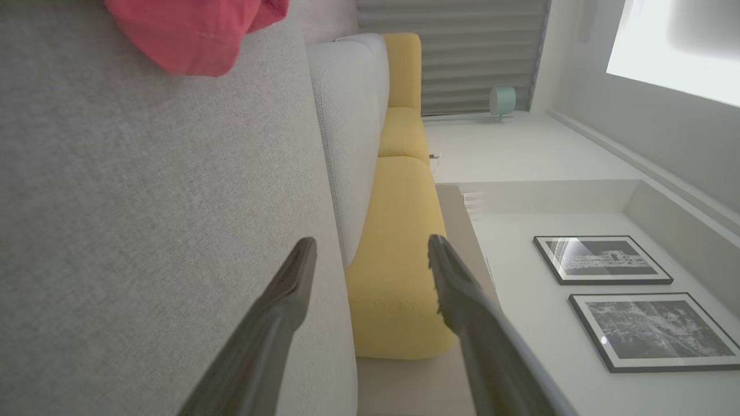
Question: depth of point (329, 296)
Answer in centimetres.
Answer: 41.0

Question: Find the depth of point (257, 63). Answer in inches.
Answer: 8.9

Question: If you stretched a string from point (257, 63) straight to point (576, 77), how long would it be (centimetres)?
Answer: 397.4

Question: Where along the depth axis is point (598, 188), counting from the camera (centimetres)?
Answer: 201.0

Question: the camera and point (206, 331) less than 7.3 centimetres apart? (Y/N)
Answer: N

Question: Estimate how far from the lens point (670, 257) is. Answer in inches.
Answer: 64.8

